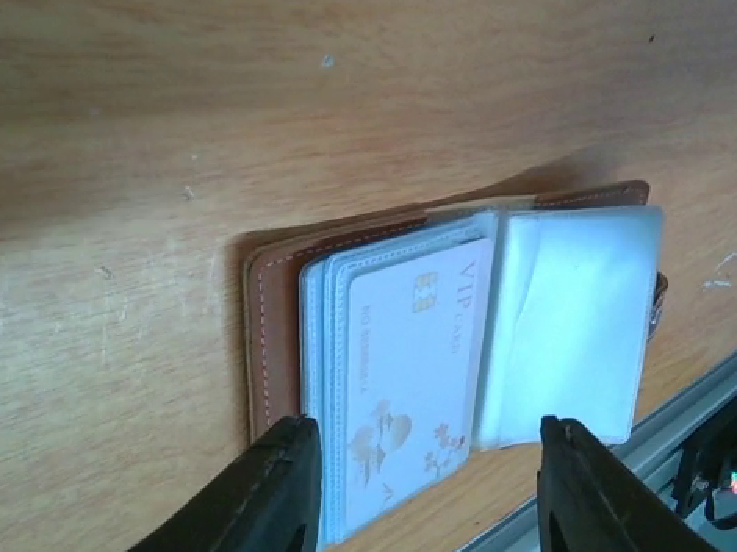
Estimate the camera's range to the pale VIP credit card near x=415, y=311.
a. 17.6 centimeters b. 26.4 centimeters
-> a
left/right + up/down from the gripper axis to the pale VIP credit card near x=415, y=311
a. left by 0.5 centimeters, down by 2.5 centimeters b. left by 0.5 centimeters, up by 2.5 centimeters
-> a
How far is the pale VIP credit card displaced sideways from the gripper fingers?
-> left by 0.5 centimeters
